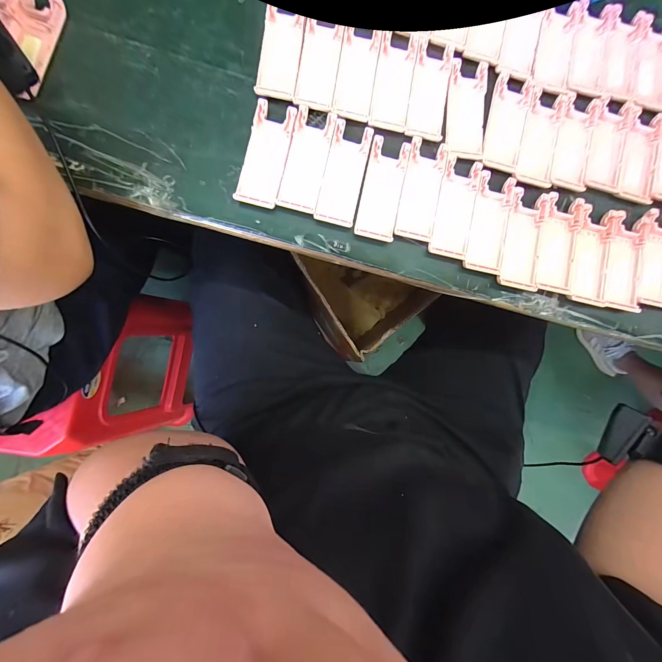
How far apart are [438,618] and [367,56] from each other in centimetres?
48.5

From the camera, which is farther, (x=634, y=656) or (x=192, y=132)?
(x=192, y=132)

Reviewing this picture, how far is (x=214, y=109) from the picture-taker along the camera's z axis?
1.002 ft

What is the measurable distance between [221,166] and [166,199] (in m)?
0.063

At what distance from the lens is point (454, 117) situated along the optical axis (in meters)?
0.322

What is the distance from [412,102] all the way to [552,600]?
0.447 meters

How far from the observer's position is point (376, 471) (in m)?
0.286

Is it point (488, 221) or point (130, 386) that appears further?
point (130, 386)

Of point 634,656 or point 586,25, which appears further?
point 586,25

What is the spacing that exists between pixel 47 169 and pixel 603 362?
1405mm

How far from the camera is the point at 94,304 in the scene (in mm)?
451

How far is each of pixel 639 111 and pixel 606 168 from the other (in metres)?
0.073

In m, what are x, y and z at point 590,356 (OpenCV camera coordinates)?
(0.905, 0.091, 1.053)

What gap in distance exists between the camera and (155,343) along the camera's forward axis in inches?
38.53

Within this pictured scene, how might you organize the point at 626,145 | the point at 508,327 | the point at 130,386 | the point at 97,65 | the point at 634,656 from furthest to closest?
the point at 130,386 → the point at 508,327 → the point at 626,145 → the point at 97,65 → the point at 634,656

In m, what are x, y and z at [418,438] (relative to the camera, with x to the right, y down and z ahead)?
(0.102, 0.125, 0.351)

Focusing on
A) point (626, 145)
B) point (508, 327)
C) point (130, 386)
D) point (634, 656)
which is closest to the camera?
point (634, 656)

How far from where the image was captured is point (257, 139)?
0.981 feet

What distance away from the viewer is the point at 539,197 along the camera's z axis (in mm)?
324

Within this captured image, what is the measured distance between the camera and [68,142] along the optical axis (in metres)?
0.287

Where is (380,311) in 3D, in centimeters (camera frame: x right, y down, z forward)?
(16.0, -6.3, 97.0)

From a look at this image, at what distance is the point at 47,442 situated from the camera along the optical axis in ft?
1.714

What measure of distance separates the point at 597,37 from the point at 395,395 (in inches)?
18.57
